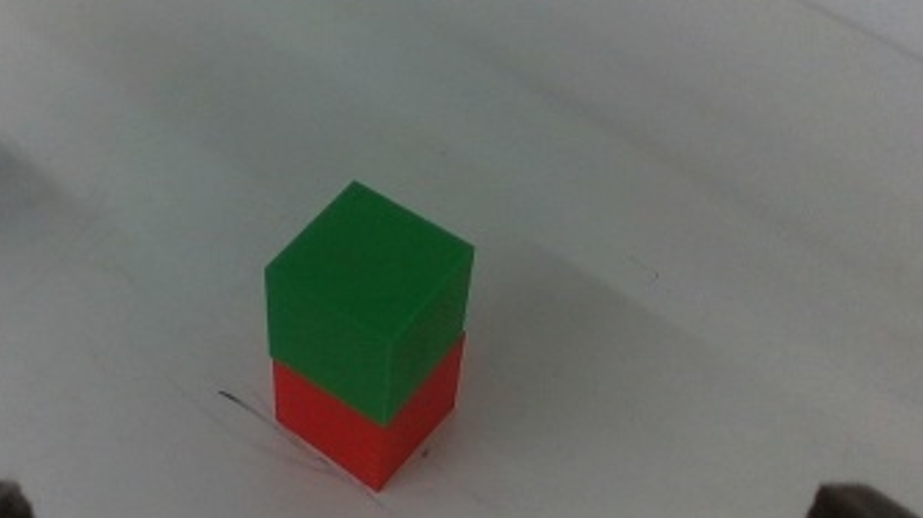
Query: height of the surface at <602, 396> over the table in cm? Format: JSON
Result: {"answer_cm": 0.0}
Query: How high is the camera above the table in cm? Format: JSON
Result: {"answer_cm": 40.3}
